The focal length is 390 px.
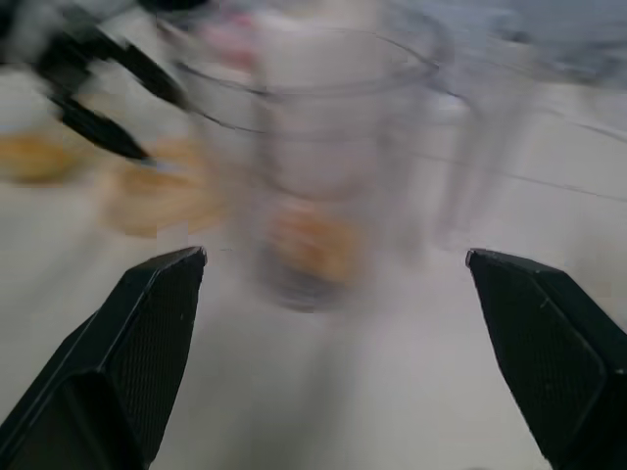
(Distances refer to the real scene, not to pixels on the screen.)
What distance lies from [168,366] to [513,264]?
74mm

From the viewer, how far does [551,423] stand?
0.222ft

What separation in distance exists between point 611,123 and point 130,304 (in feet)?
1.85

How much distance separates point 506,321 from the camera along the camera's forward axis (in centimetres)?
8.2

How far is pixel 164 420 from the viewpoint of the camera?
7.2 centimetres

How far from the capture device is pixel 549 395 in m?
0.07

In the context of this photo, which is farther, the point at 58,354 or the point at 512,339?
the point at 512,339

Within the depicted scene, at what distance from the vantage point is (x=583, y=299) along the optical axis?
2.67 inches

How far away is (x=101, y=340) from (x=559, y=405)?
0.250 ft

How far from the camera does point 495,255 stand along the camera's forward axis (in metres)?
0.09

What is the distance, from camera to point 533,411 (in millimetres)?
72

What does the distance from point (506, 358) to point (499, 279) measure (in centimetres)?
1.7

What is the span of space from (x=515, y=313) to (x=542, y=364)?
1.1cm

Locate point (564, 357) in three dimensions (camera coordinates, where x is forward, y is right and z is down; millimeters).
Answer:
(64, 43, 21)

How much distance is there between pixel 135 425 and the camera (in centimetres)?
6.2

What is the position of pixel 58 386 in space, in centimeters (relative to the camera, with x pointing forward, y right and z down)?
(5.3, -3.5, 2.1)

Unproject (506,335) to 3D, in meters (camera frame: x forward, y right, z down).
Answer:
(0.082, 0.042, 0.022)

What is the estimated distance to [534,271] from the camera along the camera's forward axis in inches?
2.99

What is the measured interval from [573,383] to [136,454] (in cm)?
7.2
